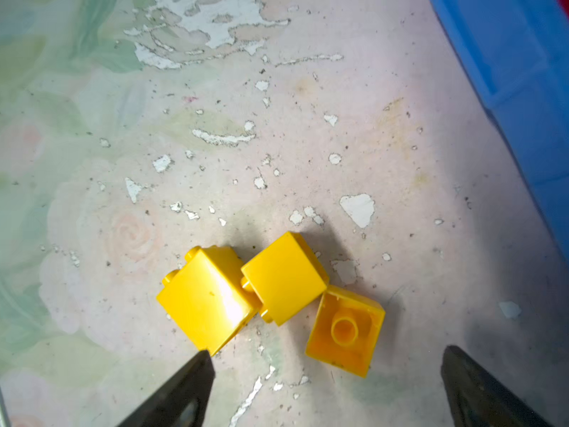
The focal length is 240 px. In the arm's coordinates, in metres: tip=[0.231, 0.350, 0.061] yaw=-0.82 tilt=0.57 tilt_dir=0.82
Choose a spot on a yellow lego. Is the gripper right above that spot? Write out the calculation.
Yellow lego: pixel (343, 338)
Where the gripper would land: (324, 334)
Error right in the picture ≈ 0.010 m
Error up in the picture ≈ -0.001 m
Picture right, in the arm's axes = (cos(yaw), sin(yaw)) = (cos(-0.82), sin(-0.82)) = (0.682, -0.731)
Picture up, in the arm's axes = (-sin(yaw), cos(yaw)) = (0.731, 0.682)
Move = error right × picture right + error up × picture up = 0.010 × (0.682, -0.731) + (-0.001) × (0.731, 0.682) = (0.006, -0.008) m
Target = tip + move = (0.231, 0.350) + (0.006, -0.008) = (0.237, 0.342) m
Length of the move = √(0.006² + (-0.008)²) = 0.010 m
Lined up (within 0.02 m)? 0.010 < 0.02, so yes
